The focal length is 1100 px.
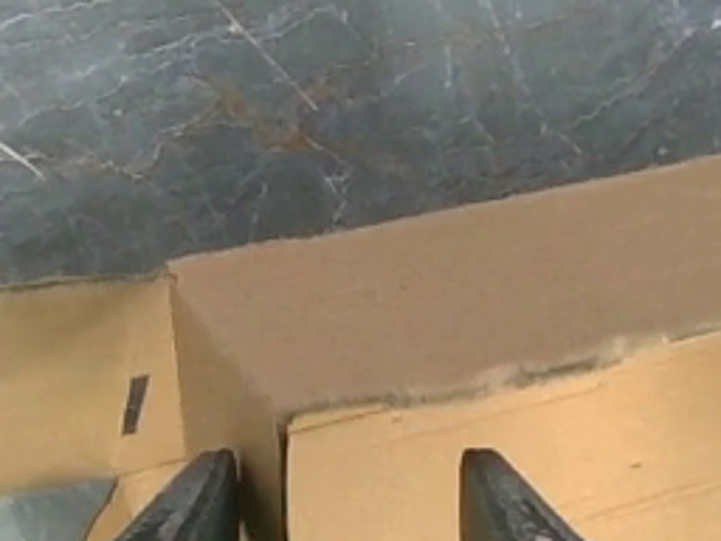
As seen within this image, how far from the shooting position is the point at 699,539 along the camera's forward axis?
1.198 ft

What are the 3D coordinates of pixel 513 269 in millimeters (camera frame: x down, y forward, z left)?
(0, 171, -24)

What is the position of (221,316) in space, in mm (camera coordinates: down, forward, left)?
(7, 164, 21)

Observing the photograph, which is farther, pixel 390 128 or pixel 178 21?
pixel 390 128

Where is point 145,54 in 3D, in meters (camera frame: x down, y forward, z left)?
(-0.066, 0.341, 0.066)

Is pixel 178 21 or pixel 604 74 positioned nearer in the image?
pixel 178 21

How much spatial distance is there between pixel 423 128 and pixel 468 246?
7.49 inches

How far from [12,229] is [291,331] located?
0.653 feet

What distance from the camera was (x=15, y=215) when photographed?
33.0cm

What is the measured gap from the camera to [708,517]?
366 millimetres

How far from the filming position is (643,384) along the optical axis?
1.188 feet

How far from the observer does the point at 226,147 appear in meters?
0.349

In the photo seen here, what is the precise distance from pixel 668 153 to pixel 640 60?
0.113 ft

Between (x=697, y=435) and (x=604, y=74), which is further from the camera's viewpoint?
(x=604, y=74)

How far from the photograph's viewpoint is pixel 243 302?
16.9cm

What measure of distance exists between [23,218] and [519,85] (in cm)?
17.0

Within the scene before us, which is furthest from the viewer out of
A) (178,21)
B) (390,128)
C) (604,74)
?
(604,74)

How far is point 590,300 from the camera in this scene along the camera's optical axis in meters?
0.157

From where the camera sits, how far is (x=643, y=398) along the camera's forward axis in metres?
0.362

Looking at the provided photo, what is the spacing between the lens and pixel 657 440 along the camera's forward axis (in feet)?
1.189

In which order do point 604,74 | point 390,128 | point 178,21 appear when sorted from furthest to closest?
point 604,74, point 390,128, point 178,21

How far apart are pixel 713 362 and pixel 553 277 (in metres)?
0.224

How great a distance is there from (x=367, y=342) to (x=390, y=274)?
2.7cm
